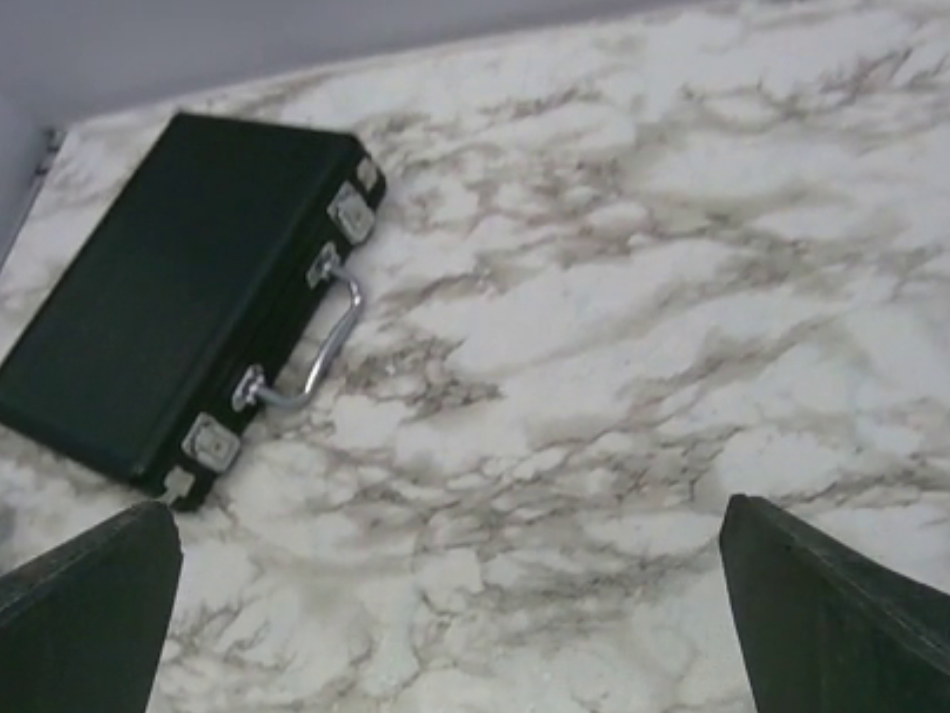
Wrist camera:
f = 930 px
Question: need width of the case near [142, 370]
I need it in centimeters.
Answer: 29.3 cm

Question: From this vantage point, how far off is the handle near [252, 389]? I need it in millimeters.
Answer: 639 mm

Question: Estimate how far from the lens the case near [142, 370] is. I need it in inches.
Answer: 25.0 in

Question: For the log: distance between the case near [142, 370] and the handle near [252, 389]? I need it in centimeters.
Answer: 7.7 cm

